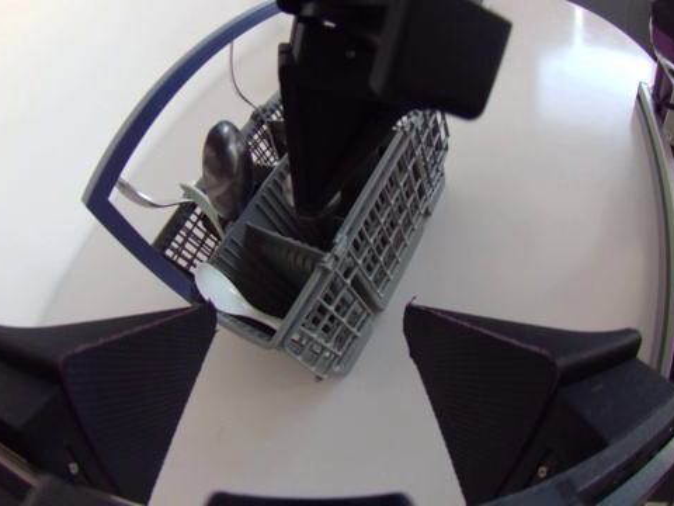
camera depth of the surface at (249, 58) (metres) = 0.713
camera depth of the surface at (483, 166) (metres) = 0.293
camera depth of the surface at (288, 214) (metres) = 0.231
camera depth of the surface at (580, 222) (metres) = 0.227
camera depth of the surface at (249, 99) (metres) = 0.559
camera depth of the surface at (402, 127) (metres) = 0.193
